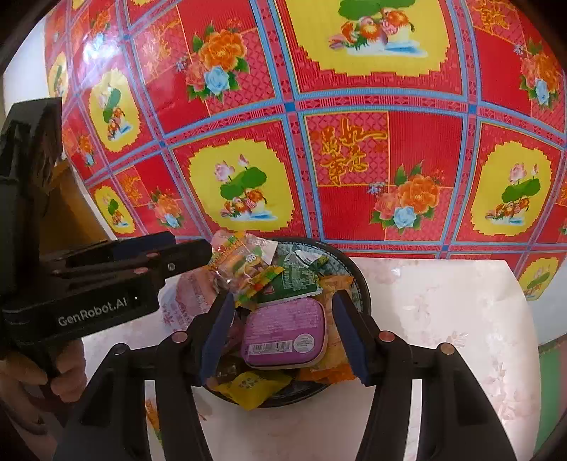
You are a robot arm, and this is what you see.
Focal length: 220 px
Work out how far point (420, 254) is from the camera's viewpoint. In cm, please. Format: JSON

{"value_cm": 20.3}

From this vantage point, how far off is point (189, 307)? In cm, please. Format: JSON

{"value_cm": 15.1}

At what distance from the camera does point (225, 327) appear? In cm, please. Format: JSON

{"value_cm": 9.8}

